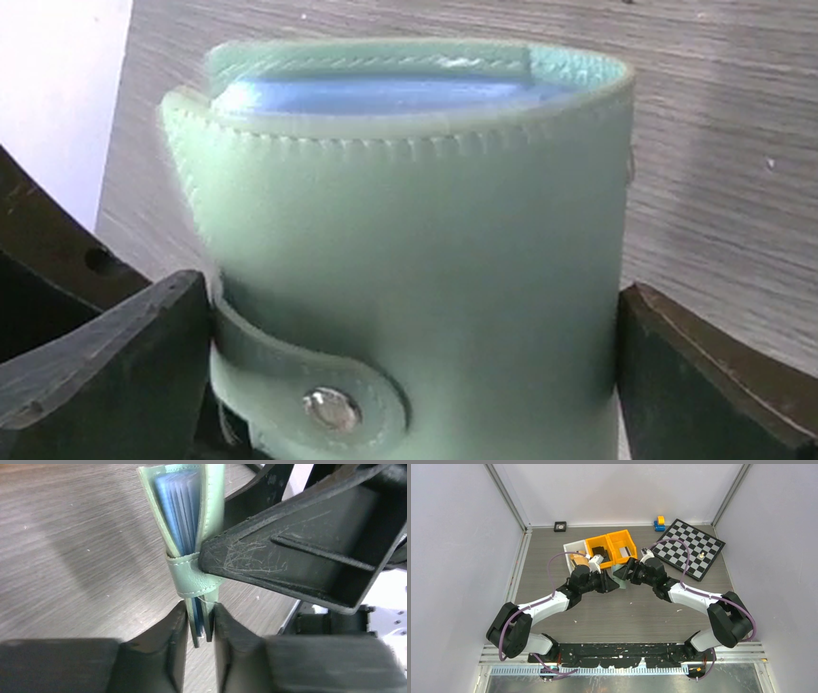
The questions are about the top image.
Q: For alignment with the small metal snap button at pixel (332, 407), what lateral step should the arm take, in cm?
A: left 1.2 centimeters
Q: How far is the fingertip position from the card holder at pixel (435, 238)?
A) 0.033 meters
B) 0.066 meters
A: A
